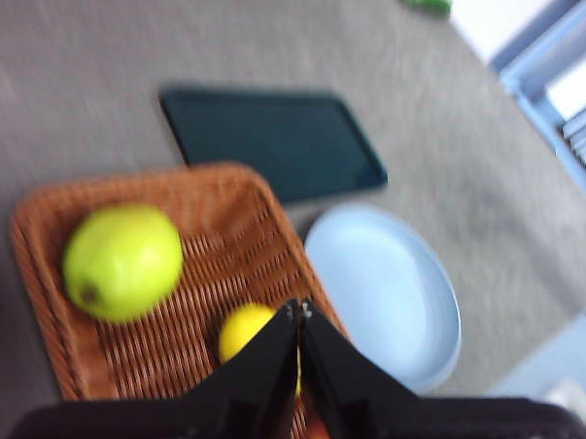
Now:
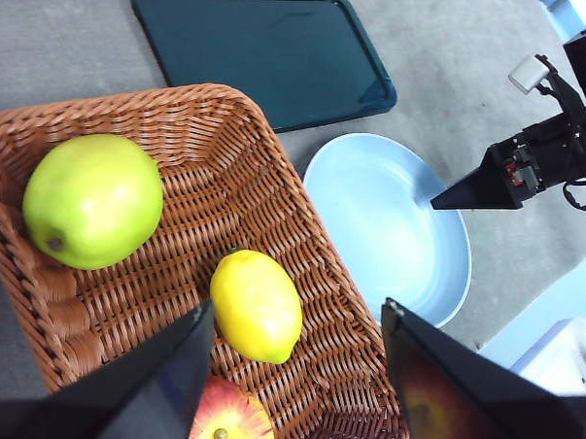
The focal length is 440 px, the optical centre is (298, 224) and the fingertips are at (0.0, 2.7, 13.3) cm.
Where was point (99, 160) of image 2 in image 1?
[131, 227]
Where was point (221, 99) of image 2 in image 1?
[234, 178]
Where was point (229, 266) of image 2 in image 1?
[236, 322]
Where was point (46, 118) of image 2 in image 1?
[85, 192]
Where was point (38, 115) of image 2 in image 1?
[79, 189]
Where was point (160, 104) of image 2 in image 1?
[183, 182]
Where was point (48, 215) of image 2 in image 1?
[86, 270]
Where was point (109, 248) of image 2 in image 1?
[133, 301]
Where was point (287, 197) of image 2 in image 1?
[290, 260]
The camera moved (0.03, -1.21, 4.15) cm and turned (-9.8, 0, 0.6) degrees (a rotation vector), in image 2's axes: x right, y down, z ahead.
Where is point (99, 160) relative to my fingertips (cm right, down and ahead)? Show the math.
In image 1: (131, 227)
Lens distortion: small
Corrected for the turn = (131, 227) rotated by (9.8, 0, -0.6) degrees = (128, 153)
Disparity in x = 128 - 99 = 29 px
Pixels from centre = 128 - 298 = -170 px
Depth = (focal length · move right - pixels from centre · move ahead) / disparity = (440 · 0.03 - (-170) · 4.15) / 29 = (13.2 - (-705.5)) / 29 = 718.7 / 29 = 24.8 cm
Right of the camera = (x - centre x) · depth / focal length = (99 - 298) · 24.8 / 440 = -11.2 cm
Down from the camera = (y - centre y) · depth / focal length = (160 - 224) · 24.8 / 440 = -3.6 cm
Offset = (right, down, depth) - fingertips = (-11.2, -3.6, 24.8) - (0.0, 2.7, 13.3) = (-11.2, -6.3, 11.5) cm
Between the fingers? no
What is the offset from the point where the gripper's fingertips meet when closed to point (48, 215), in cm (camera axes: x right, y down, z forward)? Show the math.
In image 1: (86, 270)
Lens distortion: small
Corrected for the turn = (86, 270) rotated by (9.8, 0, -0.6) degrees = (87, 197)
Disparity in x = 87 - 48 = 39 px
Pixels from centre = 87 - 298 = -211 px
Depth = (focal length · move right - pixels from centre · move ahead) / disparity = (440 · 0.03 - (-211) · 4.15) / 39 = (13.2 - (-875.65)) / 39 = 888.85 / 39 = 22.8 cm
Right of the camera = (x - centre x) · depth / focal length = (48 - 298) · 22.8 / 440 = -13.0 cm
Down from the camera = (y - centre y) · depth / focal length = (215 - 224) · 22.8 / 440 = -0.5 cm
Offset = (right, down, depth) - fingertips = (-13.0, -0.5, 22.8) - (0.0, 2.7, 13.3) = (-13.0, -3.2, 9.5) cm
Between the fingers? no
